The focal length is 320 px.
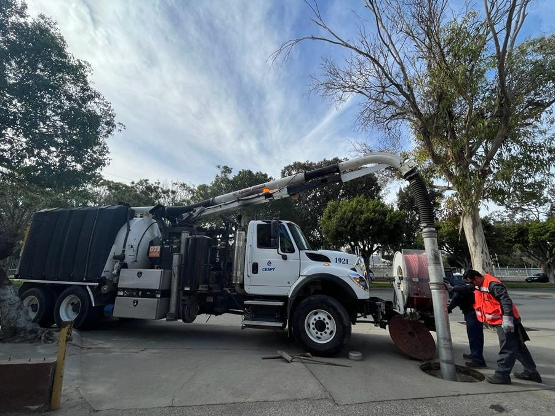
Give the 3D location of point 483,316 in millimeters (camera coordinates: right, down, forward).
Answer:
(3388, 1785, 5406)

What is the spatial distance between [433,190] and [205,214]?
9.68 meters

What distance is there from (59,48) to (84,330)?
7550mm

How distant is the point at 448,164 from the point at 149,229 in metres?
8.88

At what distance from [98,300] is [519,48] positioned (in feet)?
44.1

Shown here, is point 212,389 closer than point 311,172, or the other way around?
point 212,389

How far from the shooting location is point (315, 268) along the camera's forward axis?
21.2 ft

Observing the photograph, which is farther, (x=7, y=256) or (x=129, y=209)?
(x=129, y=209)

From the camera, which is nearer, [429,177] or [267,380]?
[267,380]

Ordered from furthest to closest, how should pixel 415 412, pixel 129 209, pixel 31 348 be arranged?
pixel 129 209
pixel 31 348
pixel 415 412

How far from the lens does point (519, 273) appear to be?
50812mm

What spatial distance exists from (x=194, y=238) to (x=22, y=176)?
6.96 m

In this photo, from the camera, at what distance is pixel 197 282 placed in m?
7.03

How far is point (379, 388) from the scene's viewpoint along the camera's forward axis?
4509mm

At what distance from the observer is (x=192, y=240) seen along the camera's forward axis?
7240 mm

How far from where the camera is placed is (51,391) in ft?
11.5

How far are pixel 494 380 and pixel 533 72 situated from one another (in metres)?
9.01

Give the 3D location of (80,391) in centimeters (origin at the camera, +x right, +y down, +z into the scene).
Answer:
(-253, 236, 406)

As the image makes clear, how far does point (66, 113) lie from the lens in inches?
346

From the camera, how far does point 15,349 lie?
5.72m

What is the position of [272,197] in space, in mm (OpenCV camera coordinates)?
(-140, -263, 8021)

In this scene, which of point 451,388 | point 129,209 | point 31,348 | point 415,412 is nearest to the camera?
point 415,412

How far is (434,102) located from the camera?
10.0 meters
